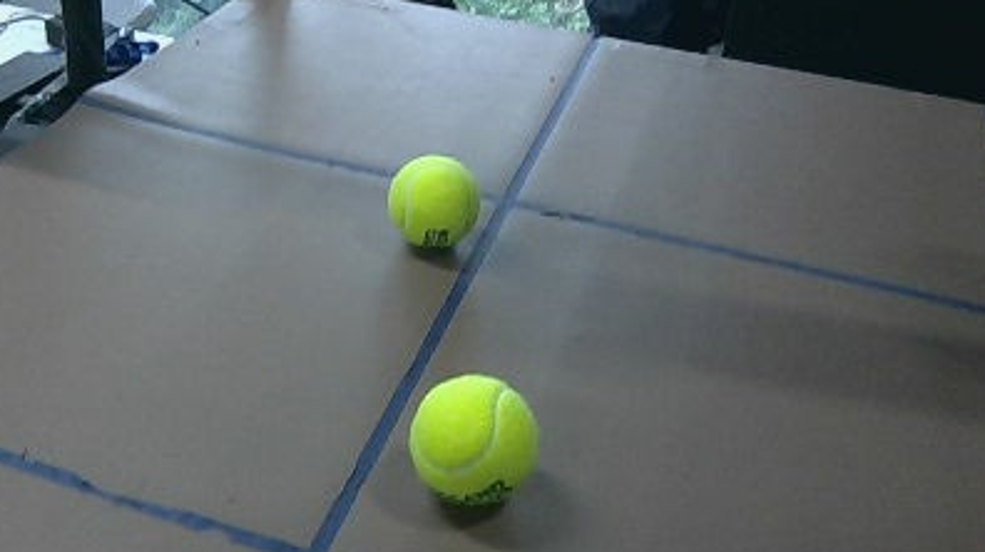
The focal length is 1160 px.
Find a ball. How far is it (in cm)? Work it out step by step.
Pixel: (471, 433)
Opposite edges: (427, 484), (519, 393)
Size in the image = sqrt((519 - 427)^2 + (484 - 393)^2) = 129 px
Real size: about 6.9 cm
Depth = focal length * real size / size in the image = 1160 * 6.9 / 129 = 62.0 cm
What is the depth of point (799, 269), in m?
0.863
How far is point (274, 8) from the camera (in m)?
1.293
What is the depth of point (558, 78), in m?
1.166
